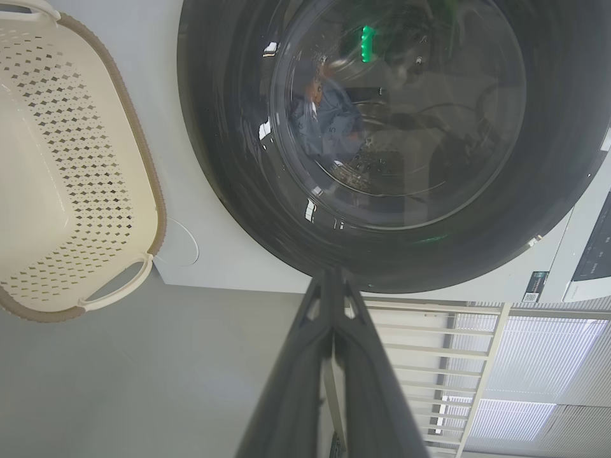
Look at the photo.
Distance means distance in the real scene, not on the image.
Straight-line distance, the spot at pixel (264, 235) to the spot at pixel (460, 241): 25.9cm.
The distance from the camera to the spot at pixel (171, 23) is 35.4cm.
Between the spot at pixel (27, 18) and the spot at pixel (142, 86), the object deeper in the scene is the spot at pixel (142, 86).
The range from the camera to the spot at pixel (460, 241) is 38.5cm.
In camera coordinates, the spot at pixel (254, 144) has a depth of 38.5cm.
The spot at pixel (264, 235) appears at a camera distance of 42.8cm.
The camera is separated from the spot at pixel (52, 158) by 43.3cm.
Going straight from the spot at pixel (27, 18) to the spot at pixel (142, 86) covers 12.3cm.
